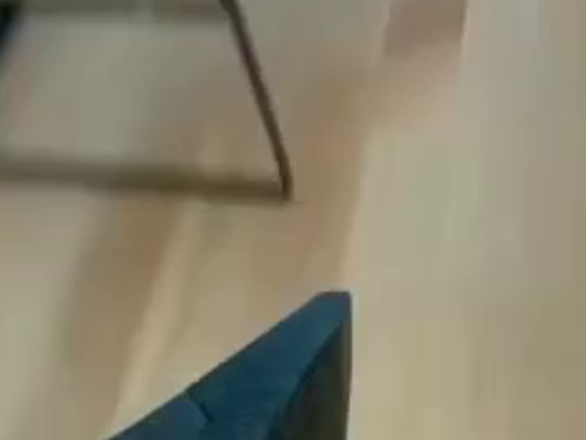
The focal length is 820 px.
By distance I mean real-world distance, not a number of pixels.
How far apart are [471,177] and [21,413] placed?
10.08 inches

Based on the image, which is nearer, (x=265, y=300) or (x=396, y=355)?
(x=396, y=355)

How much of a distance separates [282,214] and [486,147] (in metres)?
0.120

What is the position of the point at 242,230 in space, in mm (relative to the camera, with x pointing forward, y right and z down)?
(448, -25, 5)

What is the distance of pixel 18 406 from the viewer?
418mm

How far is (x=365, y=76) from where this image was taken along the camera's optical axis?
1.609 feet

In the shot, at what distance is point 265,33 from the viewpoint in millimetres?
520

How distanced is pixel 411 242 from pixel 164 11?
17.3cm

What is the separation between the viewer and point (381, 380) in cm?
39.3

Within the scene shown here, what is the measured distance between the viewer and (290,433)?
7.4cm

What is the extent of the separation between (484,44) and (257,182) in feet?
0.538

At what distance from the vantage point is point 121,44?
0.535 meters

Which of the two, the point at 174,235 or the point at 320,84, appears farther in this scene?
the point at 320,84

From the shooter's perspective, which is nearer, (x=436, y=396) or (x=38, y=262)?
(x=436, y=396)

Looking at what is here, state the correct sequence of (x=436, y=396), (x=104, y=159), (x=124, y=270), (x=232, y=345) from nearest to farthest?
(x=436, y=396) < (x=232, y=345) < (x=124, y=270) < (x=104, y=159)

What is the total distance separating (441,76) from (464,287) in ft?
0.463

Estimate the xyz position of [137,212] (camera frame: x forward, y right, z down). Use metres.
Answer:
(0.466, -0.084, -0.005)

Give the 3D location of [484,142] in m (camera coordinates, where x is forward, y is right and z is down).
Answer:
(0.451, 0.109, -0.044)

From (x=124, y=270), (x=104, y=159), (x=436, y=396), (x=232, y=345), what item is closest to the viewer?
(x=436, y=396)

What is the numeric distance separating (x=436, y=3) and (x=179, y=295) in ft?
0.802

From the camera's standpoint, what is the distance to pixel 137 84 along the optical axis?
1.689 feet

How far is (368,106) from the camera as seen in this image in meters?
0.478

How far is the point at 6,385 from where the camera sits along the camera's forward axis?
424 mm
